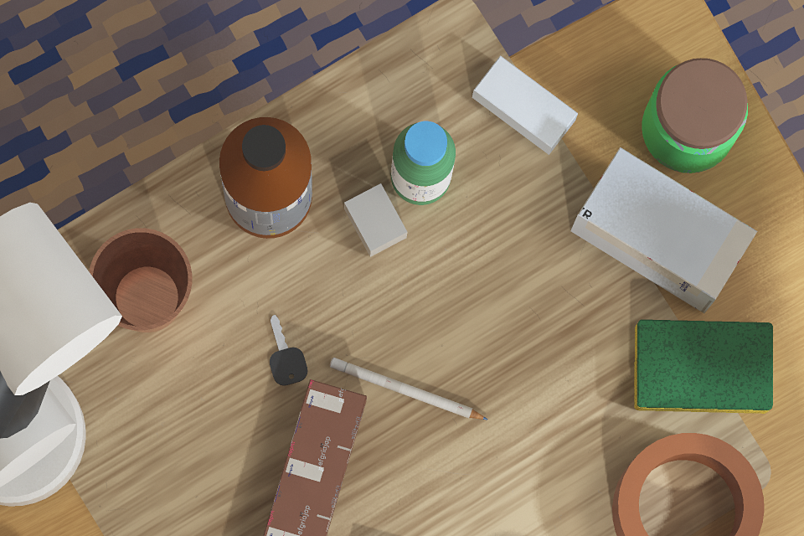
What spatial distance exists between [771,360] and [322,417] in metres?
0.33

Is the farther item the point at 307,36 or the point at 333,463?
the point at 307,36

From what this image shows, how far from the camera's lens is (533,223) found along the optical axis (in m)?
2.35

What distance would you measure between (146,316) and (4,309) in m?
0.47

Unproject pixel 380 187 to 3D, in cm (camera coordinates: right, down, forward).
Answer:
(-1.6, -6.0, 232.7)

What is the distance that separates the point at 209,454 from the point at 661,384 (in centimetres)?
33.6

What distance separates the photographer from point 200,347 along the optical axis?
2.33 m

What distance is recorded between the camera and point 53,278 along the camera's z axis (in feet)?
6.14

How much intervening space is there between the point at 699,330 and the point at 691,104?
0.17m

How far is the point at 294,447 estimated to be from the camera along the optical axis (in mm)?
2282

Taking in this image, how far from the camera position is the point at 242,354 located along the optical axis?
91.72 inches

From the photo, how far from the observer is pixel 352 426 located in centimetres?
228.5

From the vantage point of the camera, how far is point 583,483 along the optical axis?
7.612 ft

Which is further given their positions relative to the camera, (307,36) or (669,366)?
(307,36)

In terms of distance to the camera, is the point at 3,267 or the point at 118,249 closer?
the point at 3,267

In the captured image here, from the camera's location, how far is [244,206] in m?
2.24

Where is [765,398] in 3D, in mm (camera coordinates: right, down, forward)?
(266, 96, 2307)
